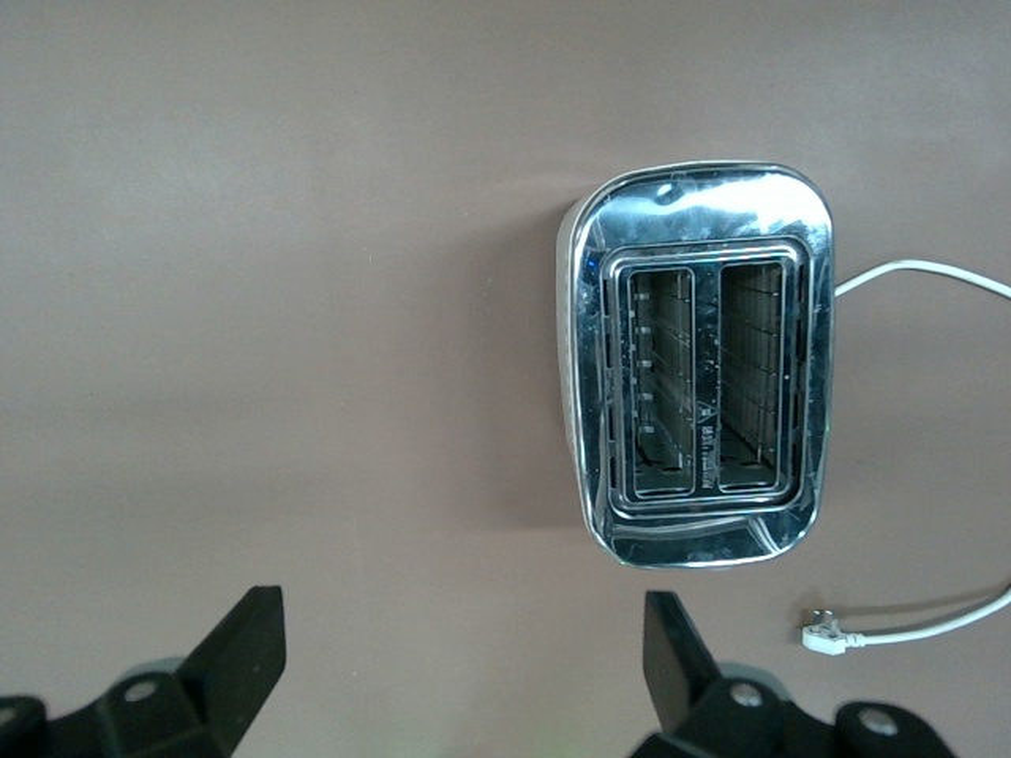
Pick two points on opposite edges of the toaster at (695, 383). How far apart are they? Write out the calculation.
True span ≈ 24.6 cm
Opposite edges: (695, 163), (695, 566)
Span in the image = 566 - 163 = 403 px
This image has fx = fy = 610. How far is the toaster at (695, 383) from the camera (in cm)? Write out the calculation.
Depth = focal length × true span / span in the image = 610 × 24.6 / 403 = 37.2 cm
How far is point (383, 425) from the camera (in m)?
0.561
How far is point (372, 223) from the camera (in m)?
0.519
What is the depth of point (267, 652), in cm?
14.3
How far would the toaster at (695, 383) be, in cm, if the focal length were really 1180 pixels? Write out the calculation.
Depth = focal length × true span / span in the image = 1180 × 24.6 / 403 = 72.0 cm
